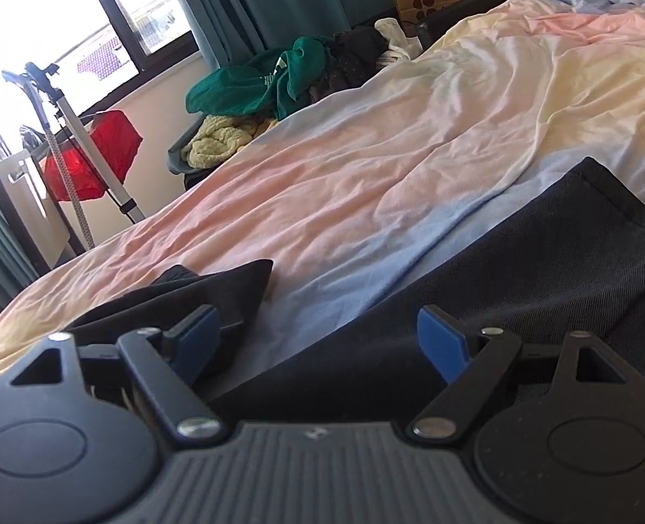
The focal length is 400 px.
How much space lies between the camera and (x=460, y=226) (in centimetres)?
31.9

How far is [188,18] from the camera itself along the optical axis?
53.87 inches

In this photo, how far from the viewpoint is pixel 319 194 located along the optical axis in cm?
47.1

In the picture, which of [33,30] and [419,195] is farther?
[33,30]

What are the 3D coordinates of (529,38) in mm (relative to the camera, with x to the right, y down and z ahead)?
(360, -372, 551)

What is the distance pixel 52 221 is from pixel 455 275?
4.231ft

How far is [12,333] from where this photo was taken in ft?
1.696

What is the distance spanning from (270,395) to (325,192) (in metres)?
0.278

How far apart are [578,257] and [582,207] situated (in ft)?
0.145

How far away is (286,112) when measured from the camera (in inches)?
52.03

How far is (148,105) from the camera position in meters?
1.575

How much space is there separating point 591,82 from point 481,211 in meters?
0.275

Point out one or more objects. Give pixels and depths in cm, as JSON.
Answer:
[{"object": "garment", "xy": [556, 271], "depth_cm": 23.2}]

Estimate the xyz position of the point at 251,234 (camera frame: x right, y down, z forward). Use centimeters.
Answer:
(-8.4, -3.2, 47.5)

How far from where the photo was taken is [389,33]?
125.4cm

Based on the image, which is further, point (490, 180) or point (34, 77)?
point (34, 77)

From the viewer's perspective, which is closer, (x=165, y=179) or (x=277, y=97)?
(x=277, y=97)

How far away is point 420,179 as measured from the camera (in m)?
0.406
